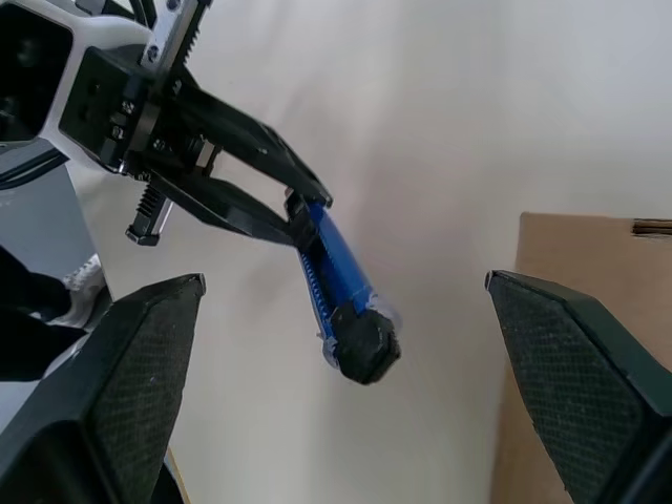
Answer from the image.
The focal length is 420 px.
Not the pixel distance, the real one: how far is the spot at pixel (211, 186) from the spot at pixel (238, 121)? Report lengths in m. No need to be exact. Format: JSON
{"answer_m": 0.03}

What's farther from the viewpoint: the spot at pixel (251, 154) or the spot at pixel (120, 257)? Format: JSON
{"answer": "spot at pixel (120, 257)"}

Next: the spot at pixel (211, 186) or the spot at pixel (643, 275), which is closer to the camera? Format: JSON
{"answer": "spot at pixel (643, 275)"}

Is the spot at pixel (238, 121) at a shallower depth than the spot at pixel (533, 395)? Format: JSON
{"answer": false}

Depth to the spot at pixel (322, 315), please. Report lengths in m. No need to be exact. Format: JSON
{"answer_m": 0.10}

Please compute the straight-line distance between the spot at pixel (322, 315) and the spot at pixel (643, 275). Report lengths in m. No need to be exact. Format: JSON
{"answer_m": 0.08}

